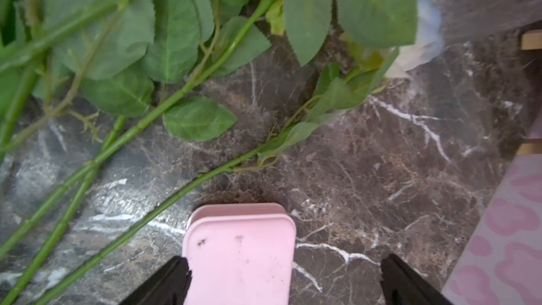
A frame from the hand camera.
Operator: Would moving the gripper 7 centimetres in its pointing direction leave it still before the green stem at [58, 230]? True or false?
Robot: false
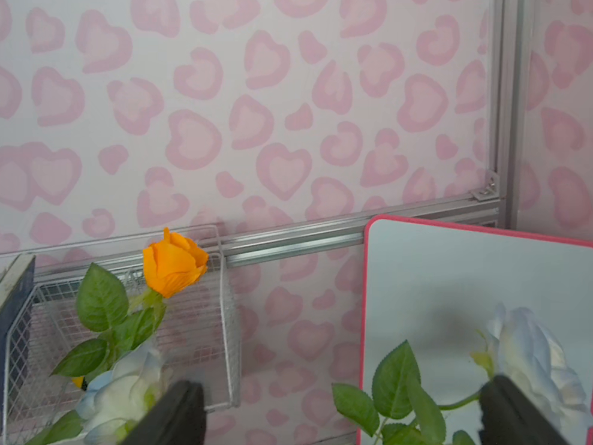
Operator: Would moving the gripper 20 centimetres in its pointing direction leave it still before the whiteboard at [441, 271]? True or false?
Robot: true
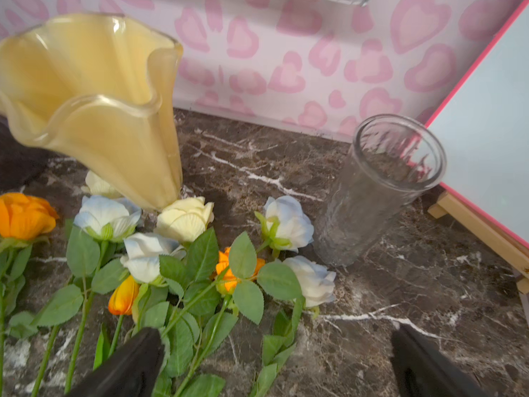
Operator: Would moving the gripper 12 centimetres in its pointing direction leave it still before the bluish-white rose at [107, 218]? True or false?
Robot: true
